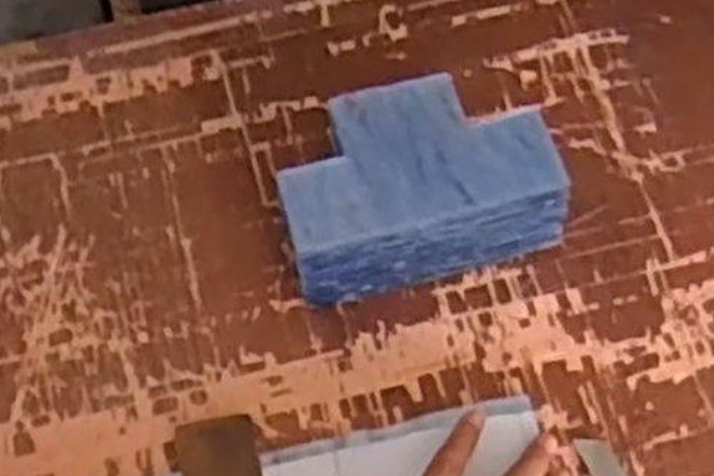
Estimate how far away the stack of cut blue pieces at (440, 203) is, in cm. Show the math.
Edge pixels: (283, 216), (556, 148)
True span: about 18.3 cm
Span in the image = sqrt((556 - 283)^2 + (216 - 148)^2) = 281 px
Focal length: about 1030 px
Depth = focal length * true span / span in the image = 1030 * 18.3 / 281 = 67.1 cm
